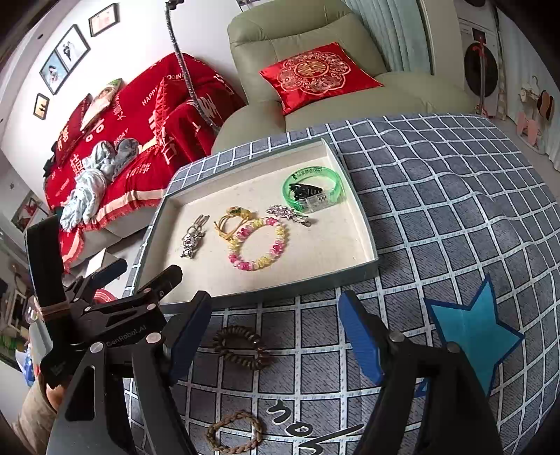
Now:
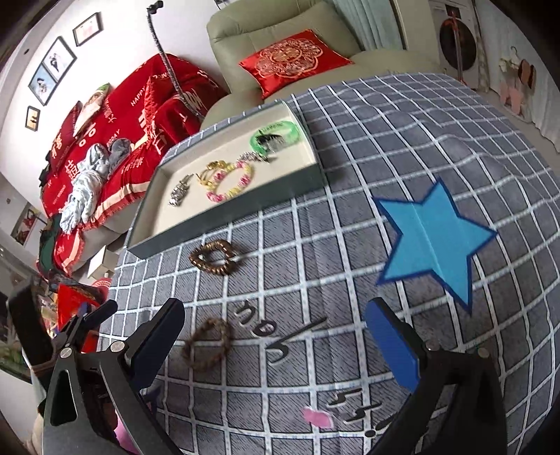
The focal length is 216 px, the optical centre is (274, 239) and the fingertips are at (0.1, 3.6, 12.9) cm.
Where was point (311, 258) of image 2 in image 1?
[355, 367]
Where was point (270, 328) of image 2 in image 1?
[305, 430]
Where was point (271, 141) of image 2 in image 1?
[310, 196]
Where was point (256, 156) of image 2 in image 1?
[291, 215]
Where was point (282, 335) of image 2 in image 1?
[317, 437]
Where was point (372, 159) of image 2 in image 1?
[427, 243]
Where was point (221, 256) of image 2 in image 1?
[249, 346]
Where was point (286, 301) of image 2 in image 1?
[324, 407]
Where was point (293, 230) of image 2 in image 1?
[337, 330]
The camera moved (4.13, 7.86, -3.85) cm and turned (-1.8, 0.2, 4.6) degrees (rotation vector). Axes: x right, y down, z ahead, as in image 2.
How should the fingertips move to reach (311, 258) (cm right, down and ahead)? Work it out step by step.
Match in image 1: (355, 367)
Lens distortion: too large to triangulate
Depth ~ 18.7 cm
Right of the camera = (x - centre x) * depth / focal length = (311 - 274) * 18.7 / 216 = 3.2 cm
Down from the camera = (y - centre y) * depth / focal length = (258 - 239) * 18.7 / 216 = 1.6 cm
From the fingertips = (right, down, depth) - fingertips = (3.2, 1.6, 18.7) - (0.1, 3.6, 12.9) = (3.1, -2.0, 5.8) cm
Would closing now pinch that exact spot? no
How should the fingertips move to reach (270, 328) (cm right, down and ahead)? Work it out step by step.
Match in image 1: (305, 430)
Lens distortion: too large to triangulate
Depth ~ 16.9 cm
Right of the camera ~ -0.4 cm
Down from the camera ~ 7.5 cm
From the fingertips = (right, down, depth) - fingertips = (-0.4, 7.5, 16.9) - (0.1, 3.6, 12.9) = (-0.5, 3.9, 4.0) cm
Would closing now pinch that exact spot? no
